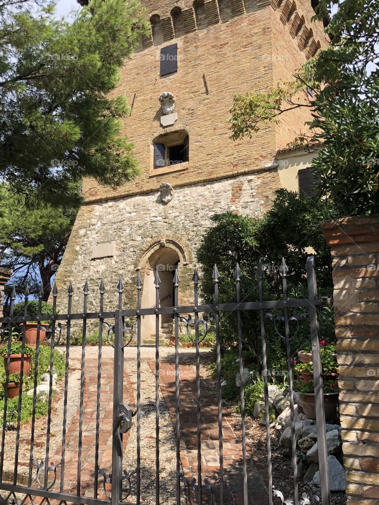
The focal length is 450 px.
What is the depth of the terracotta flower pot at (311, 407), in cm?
433.6
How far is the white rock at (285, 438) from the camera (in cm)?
468.0
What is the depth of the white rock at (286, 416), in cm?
513.7
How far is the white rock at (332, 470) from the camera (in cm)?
365.2
